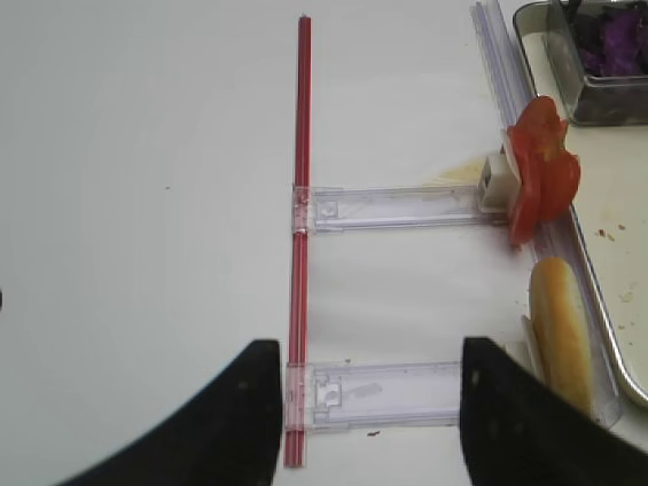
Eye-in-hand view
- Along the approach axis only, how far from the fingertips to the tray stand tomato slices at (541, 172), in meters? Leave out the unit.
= 0.252
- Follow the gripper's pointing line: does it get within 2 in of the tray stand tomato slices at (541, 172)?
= No.
